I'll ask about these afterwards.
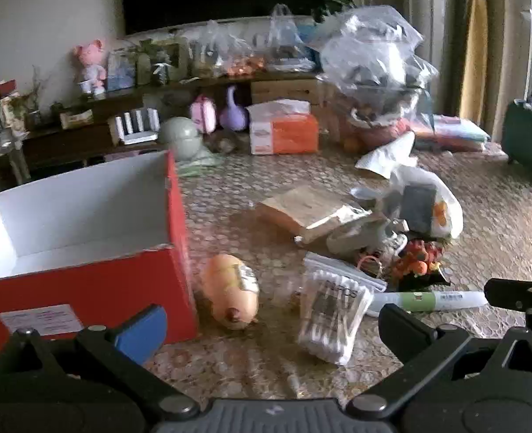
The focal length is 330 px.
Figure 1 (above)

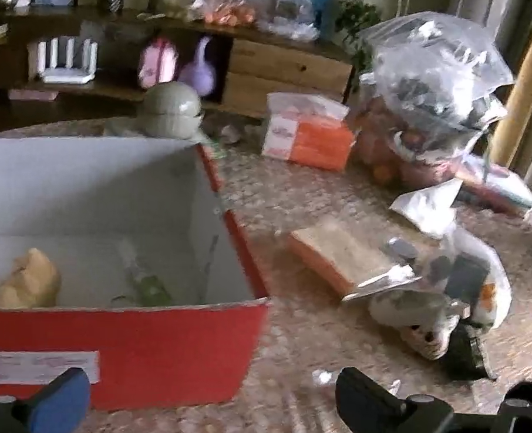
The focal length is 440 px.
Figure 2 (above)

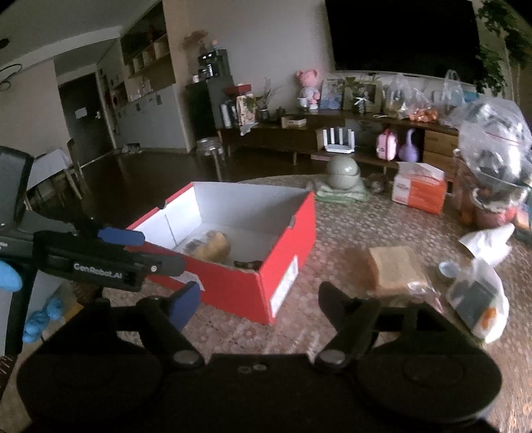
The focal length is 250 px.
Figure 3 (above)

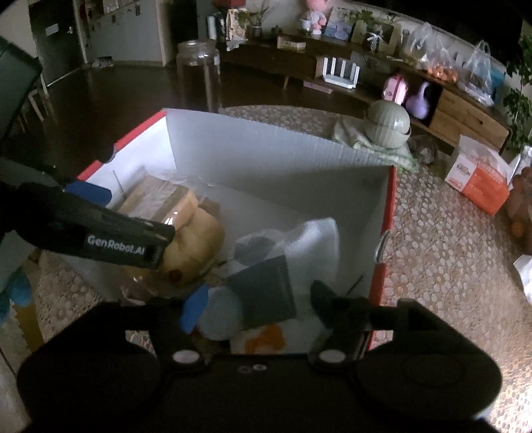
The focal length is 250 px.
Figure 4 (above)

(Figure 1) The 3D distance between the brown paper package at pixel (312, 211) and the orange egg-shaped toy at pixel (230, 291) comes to 17 cm.
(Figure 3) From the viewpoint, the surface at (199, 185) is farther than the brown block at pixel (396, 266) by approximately 19 cm.
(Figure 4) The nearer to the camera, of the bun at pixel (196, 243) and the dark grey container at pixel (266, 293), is the dark grey container.
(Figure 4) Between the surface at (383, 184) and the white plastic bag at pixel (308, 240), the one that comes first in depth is the white plastic bag at pixel (308, 240).
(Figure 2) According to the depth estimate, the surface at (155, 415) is 28 cm from the camera.
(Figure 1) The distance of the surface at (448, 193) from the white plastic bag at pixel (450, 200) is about 1 cm.
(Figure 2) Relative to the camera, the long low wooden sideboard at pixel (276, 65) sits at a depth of 172 cm.
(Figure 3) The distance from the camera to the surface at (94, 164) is 415 cm.
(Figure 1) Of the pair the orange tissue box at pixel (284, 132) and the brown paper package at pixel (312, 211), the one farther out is the orange tissue box.
